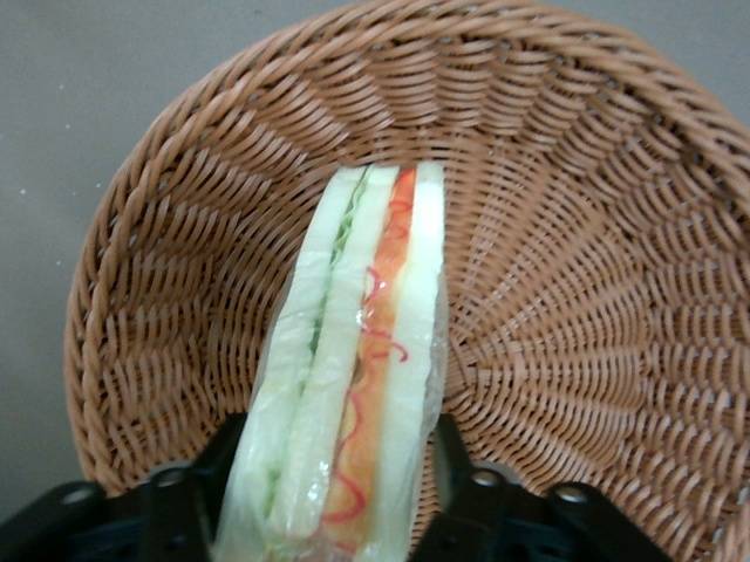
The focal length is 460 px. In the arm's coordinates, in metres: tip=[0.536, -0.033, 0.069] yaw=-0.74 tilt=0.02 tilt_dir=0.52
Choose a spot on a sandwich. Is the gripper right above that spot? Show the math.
Sandwich: at (350, 385)
Where the gripper would land: (344, 432)
Offset right in the picture ≈ 0.005 m
Offset up in the picture ≈ 0.029 m
Picture right, in the arm's axes = (cos(yaw), sin(yaw)) = (cos(-0.74), sin(-0.74)) = (0.738, -0.674)
Picture up, in the arm's axes = (-sin(yaw), cos(yaw)) = (0.674, 0.738)
Move = offset right * picture right + offset up * picture up = 0.005 * (0.738, -0.674) + 0.029 * (0.674, 0.738) = (0.023, 0.018) m
Goal = tip + move = (0.536, -0.033) + (0.023, 0.018) = (0.559, -0.015) m
Distance to move = sqrt(0.023^2 + 0.018^2) = 0.029 m
Lined up (within 0.02 m)? 0.029 >= 0.02, so no
